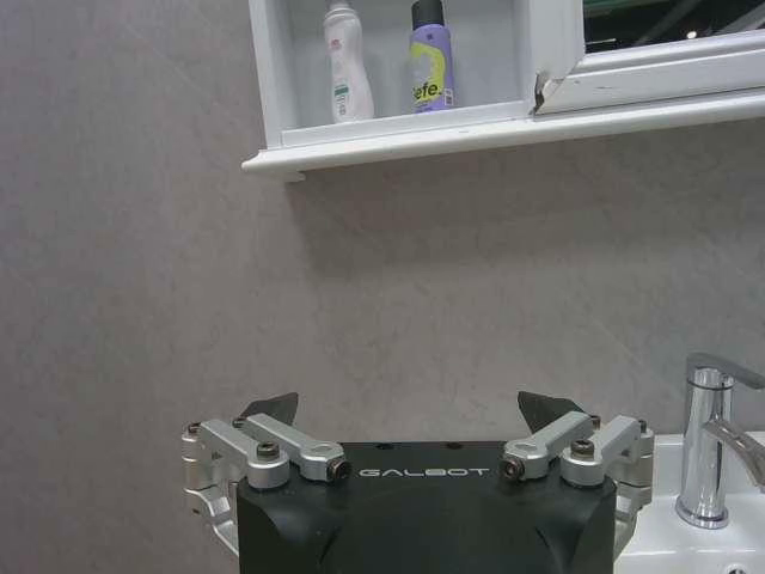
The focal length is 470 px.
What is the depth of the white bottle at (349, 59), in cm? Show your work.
Actual span ~ 3.6 cm
Edges: (330, 62), (363, 58)
Apparent span = sqrt((363 - 330)**2 + (62 - 58)**2) = 33 px
Distance = focal length * actual span / apparent span = 470 * 3.6 / 33 = 51.3 cm
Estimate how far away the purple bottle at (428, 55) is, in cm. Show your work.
Actual span ~ 4.2 cm
Edges: (411, 56), (451, 54)
Apparent span = sqrt((451 - 411)**2 + (56 - 54)**2) = 40 px
Distance = focal length * actual span / apparent span = 470 * 4.2 / 40 = 49.4 cm
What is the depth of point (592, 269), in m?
0.572
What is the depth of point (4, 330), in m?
0.686
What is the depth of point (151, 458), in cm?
68.9
